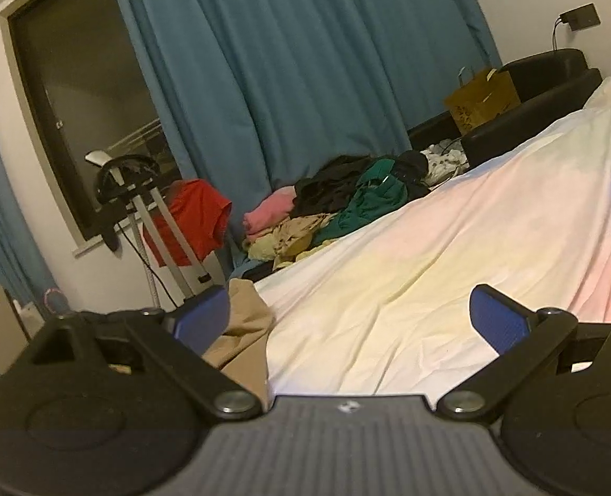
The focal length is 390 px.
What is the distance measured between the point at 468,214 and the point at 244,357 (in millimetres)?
425

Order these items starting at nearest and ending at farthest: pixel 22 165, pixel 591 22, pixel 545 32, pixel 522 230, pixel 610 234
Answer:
pixel 610 234 → pixel 522 230 → pixel 591 22 → pixel 545 32 → pixel 22 165

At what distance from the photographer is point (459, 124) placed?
1.593 meters

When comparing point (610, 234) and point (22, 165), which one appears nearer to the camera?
point (610, 234)

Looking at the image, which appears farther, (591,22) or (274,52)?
(274,52)

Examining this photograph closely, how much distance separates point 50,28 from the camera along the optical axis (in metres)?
1.554

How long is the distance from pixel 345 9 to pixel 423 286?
1.528 meters

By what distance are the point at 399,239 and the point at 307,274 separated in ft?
0.601

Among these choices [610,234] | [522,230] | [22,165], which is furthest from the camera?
[22,165]

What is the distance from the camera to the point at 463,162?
142.3 centimetres

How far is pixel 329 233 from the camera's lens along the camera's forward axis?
1358 millimetres

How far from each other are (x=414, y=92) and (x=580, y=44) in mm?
835

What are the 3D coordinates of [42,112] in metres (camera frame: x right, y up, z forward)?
(-1.438, 0.654, 1.656)

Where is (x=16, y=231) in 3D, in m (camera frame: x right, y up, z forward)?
(-1.489, 0.022, 1.599)

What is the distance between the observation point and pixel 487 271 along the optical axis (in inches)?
18.73

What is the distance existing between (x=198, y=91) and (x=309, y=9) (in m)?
0.625

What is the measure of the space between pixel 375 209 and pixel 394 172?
155 mm

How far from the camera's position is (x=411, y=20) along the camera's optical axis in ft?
5.303

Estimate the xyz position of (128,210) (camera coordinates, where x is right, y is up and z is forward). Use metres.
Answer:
(-0.619, 0.112, 1.260)

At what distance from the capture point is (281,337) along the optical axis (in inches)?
21.85

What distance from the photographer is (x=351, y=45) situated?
5.337 ft

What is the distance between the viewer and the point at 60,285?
1761mm

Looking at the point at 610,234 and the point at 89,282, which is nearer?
the point at 610,234
